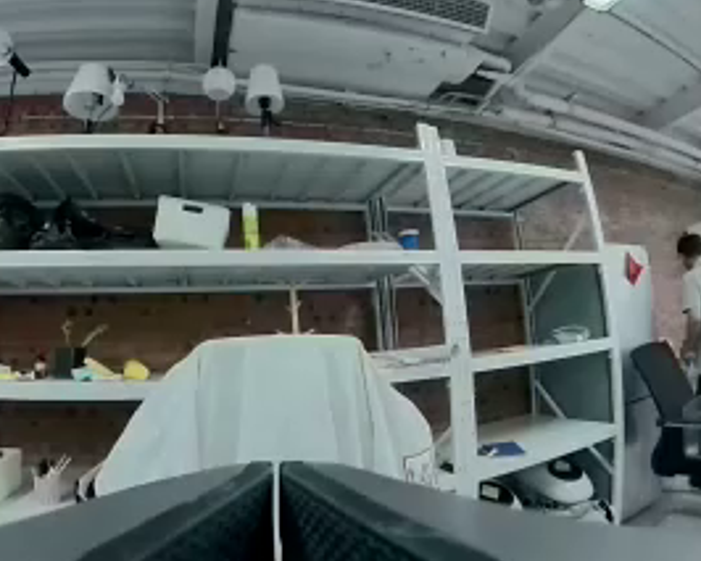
(1) Next: point (512,301) or the white garment located at (264,404), which is closer to the camera?
Solution: white garment located at (264,404)
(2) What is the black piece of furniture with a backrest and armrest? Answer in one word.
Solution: Chair
(3) Between point (483,309) and point (101,190), which is nearer the lens?
Solution: point (101,190)
(4) What margin of depth does point (523,288) have over point (51,11) in m? Leave out the unit.
Solution: 1.00
(5) Guess how far point (425,127) is from the lens. [m] Leave out the unit.
Solution: 1.62
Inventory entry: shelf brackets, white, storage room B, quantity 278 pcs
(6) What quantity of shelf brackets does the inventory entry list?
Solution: 278 pcs
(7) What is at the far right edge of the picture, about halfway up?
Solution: It is a person with dark hair, partly cut off by the edge of the picture.
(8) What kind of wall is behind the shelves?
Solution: A brick wall
